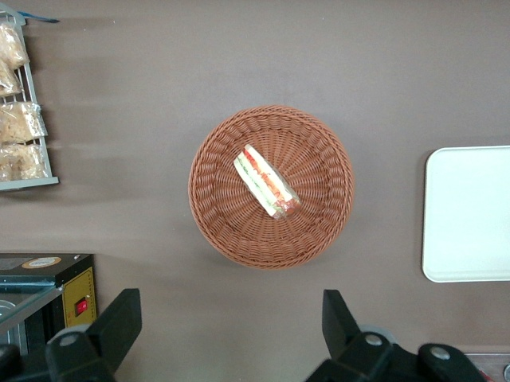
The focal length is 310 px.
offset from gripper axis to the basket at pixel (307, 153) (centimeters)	11 right; 6 up
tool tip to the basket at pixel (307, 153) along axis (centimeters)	43
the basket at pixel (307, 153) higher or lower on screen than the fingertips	higher
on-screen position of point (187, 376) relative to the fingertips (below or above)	below
